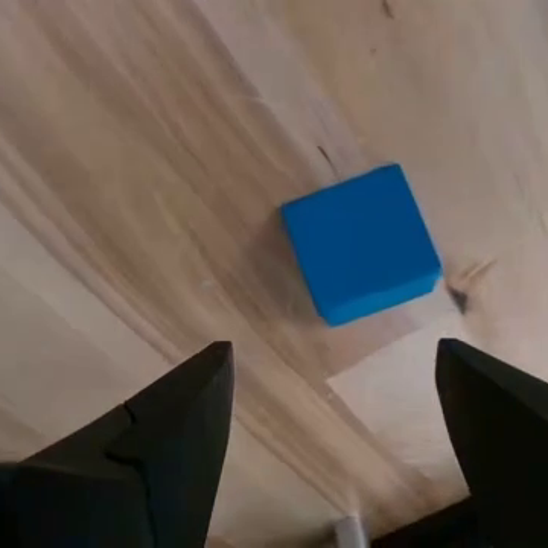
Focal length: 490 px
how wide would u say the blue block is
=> 3.0 centimetres
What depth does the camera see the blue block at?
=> 11.9 centimetres
